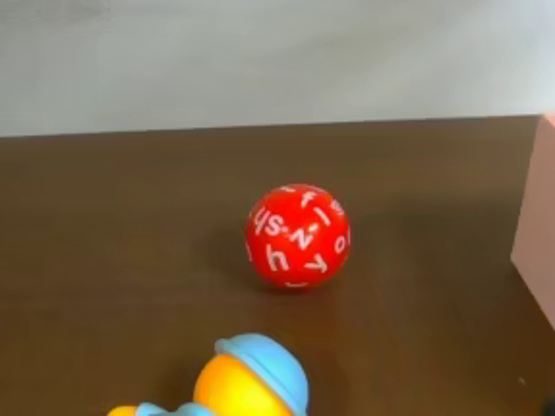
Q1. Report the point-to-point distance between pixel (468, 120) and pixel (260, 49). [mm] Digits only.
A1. 221

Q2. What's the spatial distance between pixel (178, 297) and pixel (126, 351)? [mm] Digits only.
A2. 55

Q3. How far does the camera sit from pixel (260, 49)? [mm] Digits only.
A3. 605

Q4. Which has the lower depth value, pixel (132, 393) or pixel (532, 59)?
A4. pixel (132, 393)

